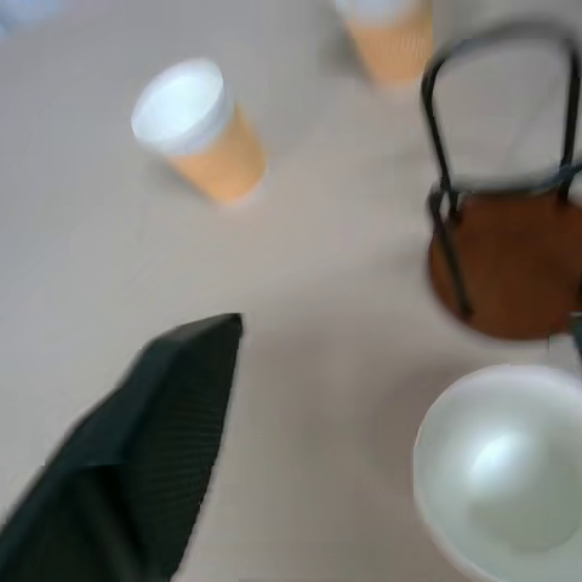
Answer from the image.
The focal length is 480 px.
the cup at pixel (205,150) width, estimated: 0.064m
the cup at pixel (205,150) range from camera: 0.326m
